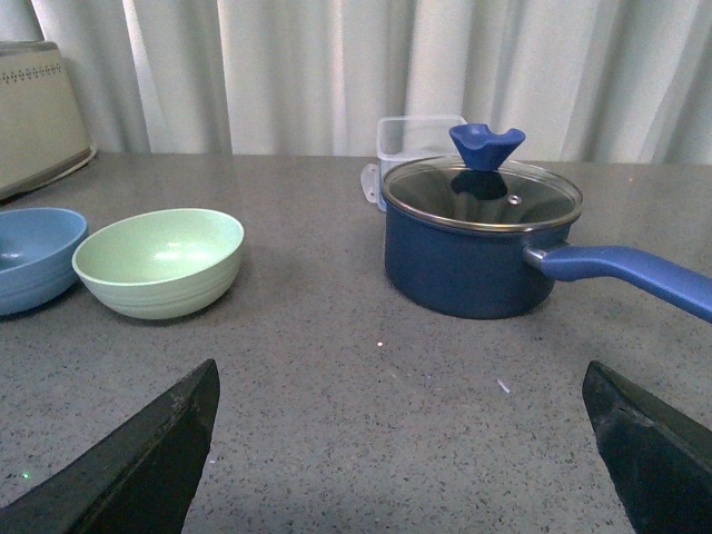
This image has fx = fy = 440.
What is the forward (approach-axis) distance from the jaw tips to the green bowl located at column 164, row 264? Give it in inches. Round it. 12in from the fingertips.
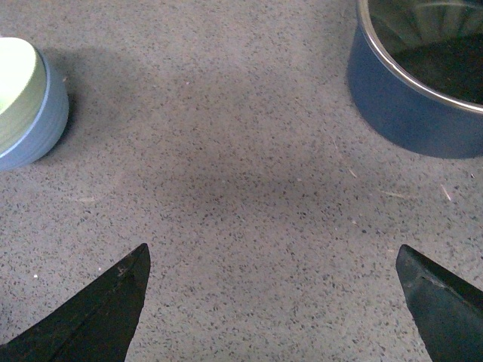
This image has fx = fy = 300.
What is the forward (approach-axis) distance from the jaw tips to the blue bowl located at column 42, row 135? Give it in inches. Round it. 7in from the fingertips.
